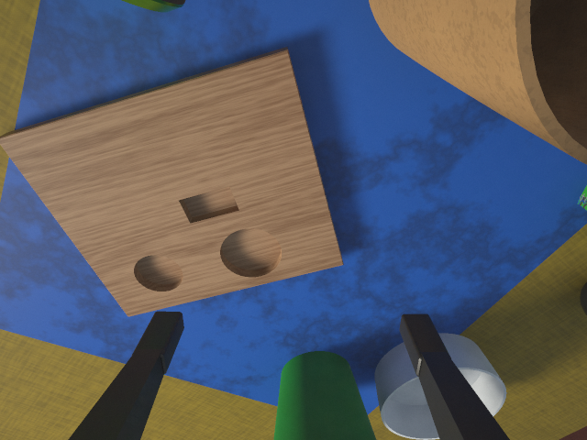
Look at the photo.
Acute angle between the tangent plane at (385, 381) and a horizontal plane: 86°
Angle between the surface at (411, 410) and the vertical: 6°
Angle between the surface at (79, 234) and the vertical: 90°
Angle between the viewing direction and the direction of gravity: 33°
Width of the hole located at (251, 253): 3.8 cm
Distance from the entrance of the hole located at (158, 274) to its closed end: 0.7 cm
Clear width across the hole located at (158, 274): 3.0 cm
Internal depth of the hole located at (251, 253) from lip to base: 0.7 cm
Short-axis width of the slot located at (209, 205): 1.6 cm
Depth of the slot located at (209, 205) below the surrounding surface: 0.7 cm
